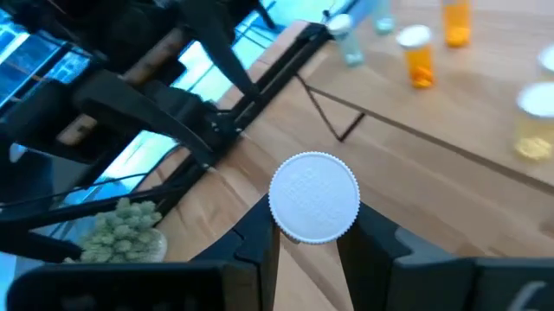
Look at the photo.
Q1. Estimate the camera-relative 3D coordinates of the yellow bottle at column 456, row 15. Units: centimetres. Axes: x right, y down, z forward.
A1. (17.1, -13.8, 27.3)

